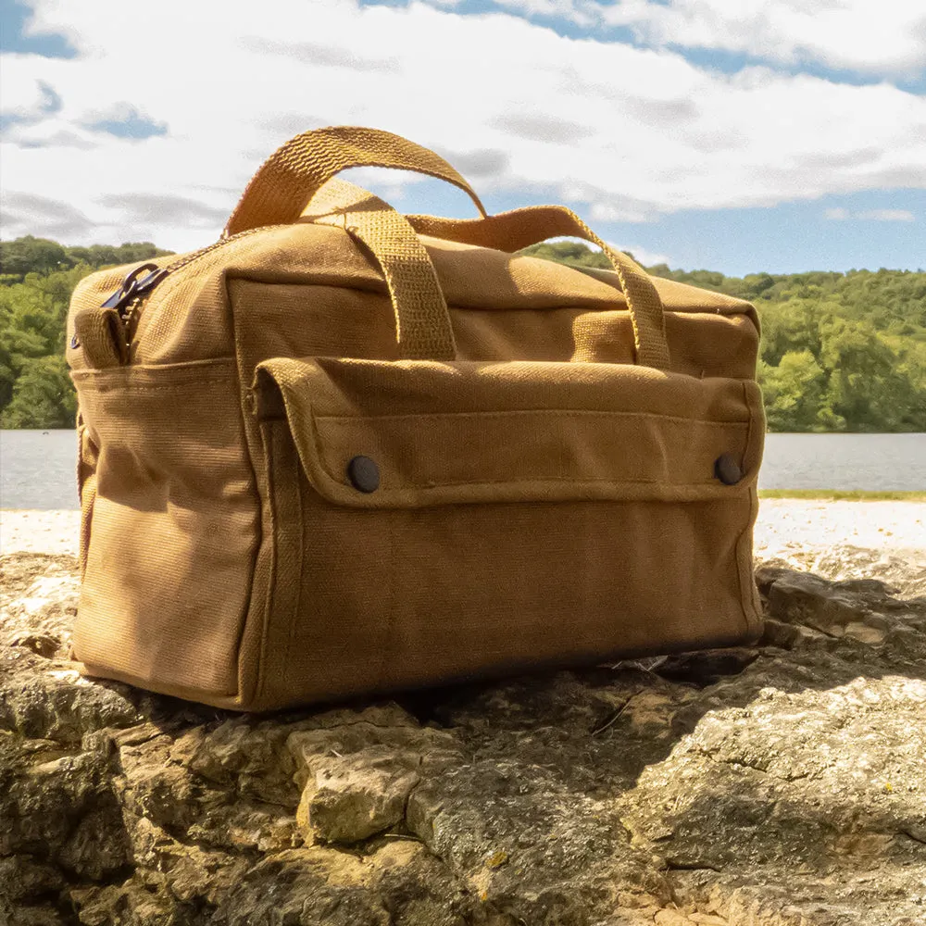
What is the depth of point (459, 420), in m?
0.60
